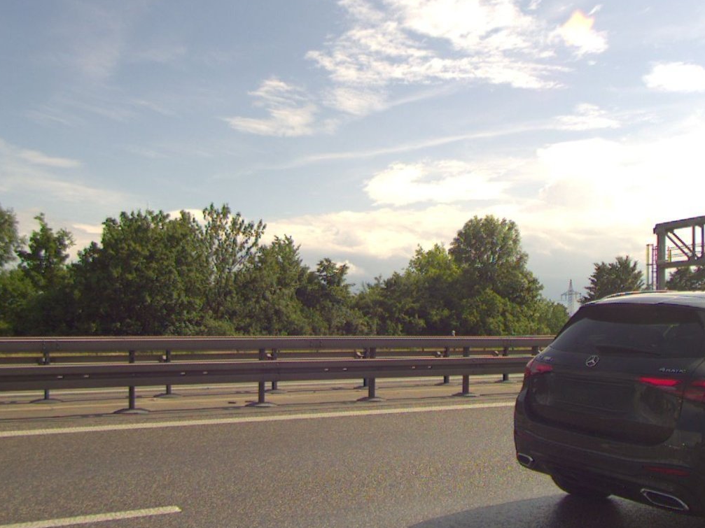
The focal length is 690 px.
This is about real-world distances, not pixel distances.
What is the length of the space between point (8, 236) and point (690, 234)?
40.6 metres

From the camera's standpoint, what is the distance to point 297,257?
2109 inches

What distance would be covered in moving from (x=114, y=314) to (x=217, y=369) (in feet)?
93.2

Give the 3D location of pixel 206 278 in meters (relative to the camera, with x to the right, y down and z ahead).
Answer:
(-7.52, 0.75, 35.28)

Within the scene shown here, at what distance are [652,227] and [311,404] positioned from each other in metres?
43.1

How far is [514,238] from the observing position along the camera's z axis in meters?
47.3

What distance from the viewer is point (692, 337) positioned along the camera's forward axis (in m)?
4.04

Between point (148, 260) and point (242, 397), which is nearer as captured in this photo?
point (242, 397)

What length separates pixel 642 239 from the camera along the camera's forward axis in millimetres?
47281

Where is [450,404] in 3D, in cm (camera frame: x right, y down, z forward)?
(148, 204, 1033)

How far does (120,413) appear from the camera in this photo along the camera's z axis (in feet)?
29.8

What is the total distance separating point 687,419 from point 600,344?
0.64 metres

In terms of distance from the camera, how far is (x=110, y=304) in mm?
32359

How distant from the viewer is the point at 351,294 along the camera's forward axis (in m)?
44.8

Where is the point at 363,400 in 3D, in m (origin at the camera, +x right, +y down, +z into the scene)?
(0.17, 2.01, 10.45)

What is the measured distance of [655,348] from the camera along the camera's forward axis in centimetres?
397

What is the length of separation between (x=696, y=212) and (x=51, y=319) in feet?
127

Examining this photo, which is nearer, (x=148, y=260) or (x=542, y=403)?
(x=542, y=403)

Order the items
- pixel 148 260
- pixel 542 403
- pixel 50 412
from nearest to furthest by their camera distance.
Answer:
pixel 542 403 → pixel 50 412 → pixel 148 260

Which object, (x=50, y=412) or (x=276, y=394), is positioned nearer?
(x=50, y=412)

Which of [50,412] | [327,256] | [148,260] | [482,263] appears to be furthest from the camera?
[482,263]

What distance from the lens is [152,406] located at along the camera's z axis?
374 inches

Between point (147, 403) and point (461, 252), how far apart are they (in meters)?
39.1
